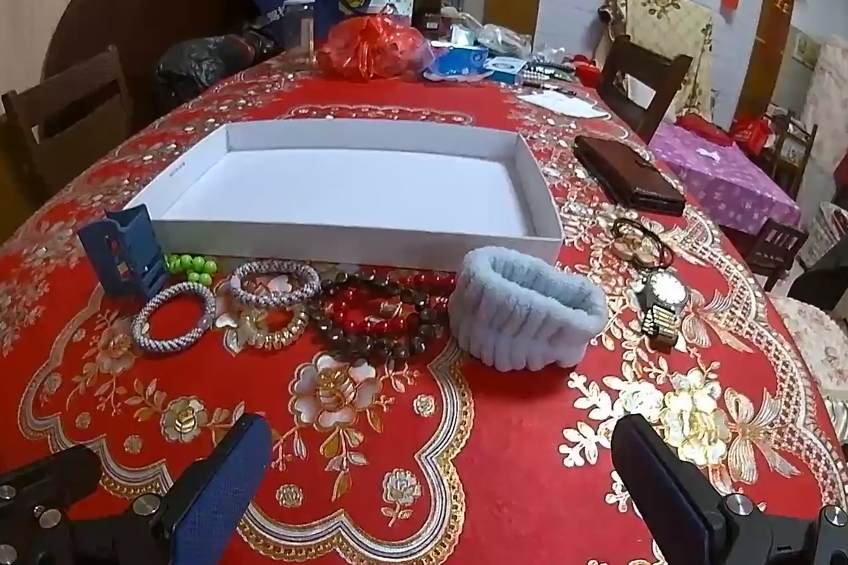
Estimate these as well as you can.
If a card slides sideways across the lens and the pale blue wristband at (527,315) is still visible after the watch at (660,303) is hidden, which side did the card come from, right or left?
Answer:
Right
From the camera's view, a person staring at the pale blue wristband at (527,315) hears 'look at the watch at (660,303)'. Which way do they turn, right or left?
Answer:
Right
